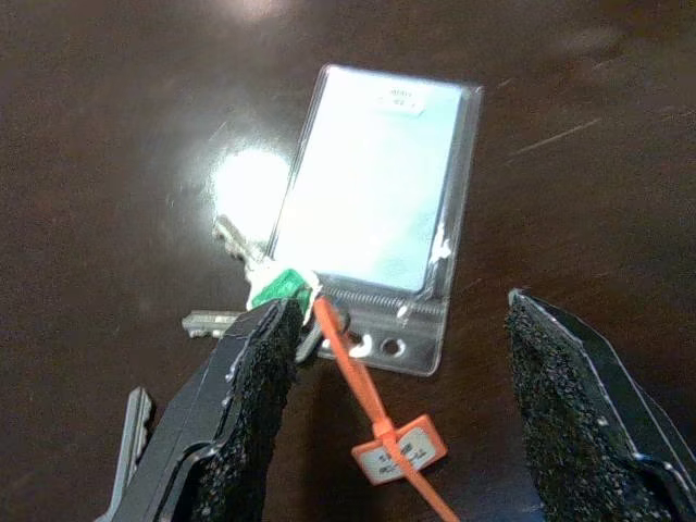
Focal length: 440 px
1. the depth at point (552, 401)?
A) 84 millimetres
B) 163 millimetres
A) 84 millimetres
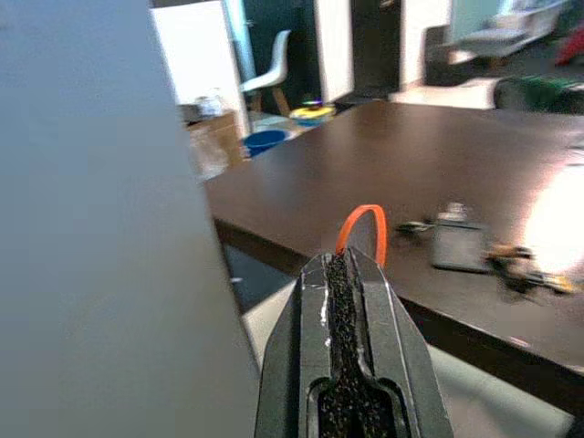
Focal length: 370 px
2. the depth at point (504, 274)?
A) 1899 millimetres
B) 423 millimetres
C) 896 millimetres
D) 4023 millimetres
B) 423 millimetres
